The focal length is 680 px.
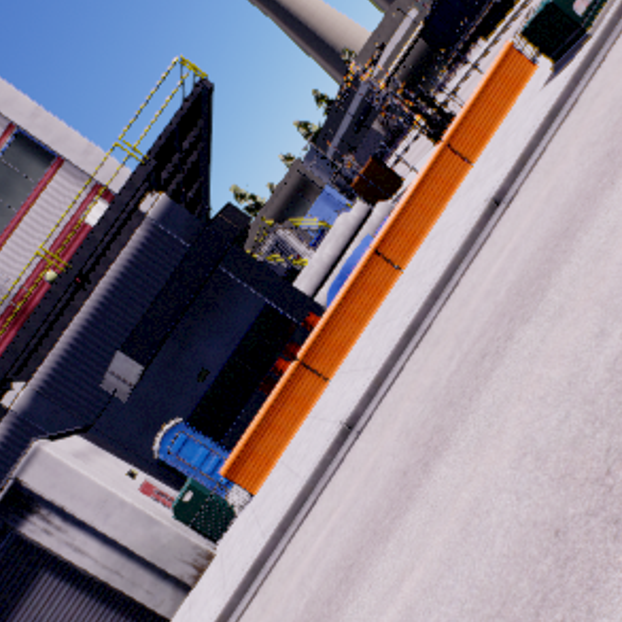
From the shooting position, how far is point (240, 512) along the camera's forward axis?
636 inches

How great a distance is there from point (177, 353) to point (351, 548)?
54.8 feet

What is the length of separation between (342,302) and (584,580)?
42.5ft

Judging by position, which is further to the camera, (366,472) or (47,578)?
(47,578)

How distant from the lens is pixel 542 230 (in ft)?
31.8

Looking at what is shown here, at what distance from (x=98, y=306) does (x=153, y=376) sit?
3.02 meters

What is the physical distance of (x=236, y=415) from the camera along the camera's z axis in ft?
79.4

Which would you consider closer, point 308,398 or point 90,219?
point 308,398

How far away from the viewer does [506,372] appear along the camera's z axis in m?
7.43

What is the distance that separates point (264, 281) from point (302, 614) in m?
17.2

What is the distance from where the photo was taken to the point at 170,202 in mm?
24480

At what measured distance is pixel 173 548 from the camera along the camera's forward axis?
605 inches

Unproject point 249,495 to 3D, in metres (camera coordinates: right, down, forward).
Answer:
(-1.54, 4.73, 16.65)

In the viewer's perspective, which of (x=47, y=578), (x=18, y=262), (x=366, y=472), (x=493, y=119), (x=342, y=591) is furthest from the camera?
(x=18, y=262)

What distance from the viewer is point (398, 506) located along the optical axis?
7.71 meters

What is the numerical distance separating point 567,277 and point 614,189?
132 centimetres

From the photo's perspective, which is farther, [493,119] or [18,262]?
[18,262]

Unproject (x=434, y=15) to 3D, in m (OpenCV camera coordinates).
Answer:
(11.83, -27.29, 69.03)

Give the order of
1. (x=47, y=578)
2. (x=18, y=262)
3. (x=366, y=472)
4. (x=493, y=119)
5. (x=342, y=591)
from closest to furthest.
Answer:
(x=342, y=591) < (x=366, y=472) < (x=47, y=578) < (x=493, y=119) < (x=18, y=262)

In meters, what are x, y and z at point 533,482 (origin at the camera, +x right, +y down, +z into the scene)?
(1.82, 1.42, 5.32)

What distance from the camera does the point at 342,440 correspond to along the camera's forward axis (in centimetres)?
1191

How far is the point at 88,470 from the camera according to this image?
15.7m

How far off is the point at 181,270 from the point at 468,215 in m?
11.7
